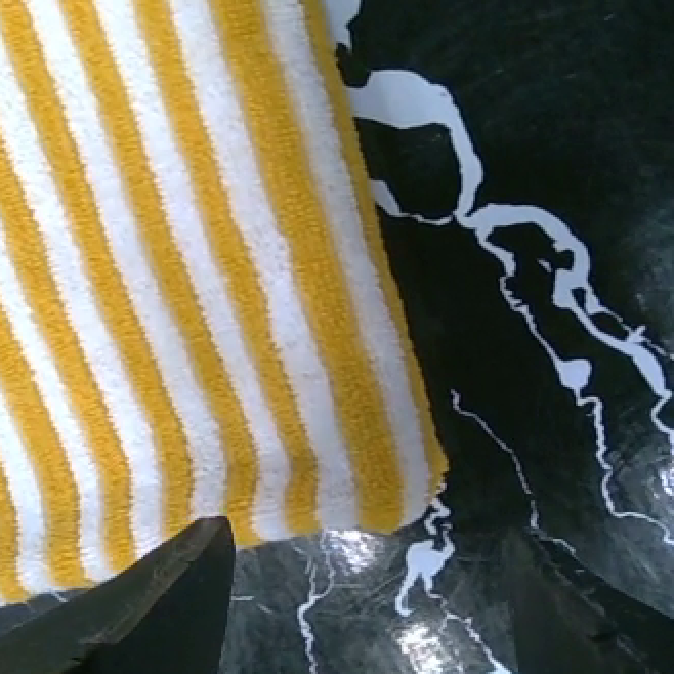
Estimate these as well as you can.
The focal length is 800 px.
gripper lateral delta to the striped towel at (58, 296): 6.9 centimeters left
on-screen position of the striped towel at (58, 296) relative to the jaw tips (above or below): above
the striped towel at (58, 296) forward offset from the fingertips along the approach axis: 5.7 centimeters
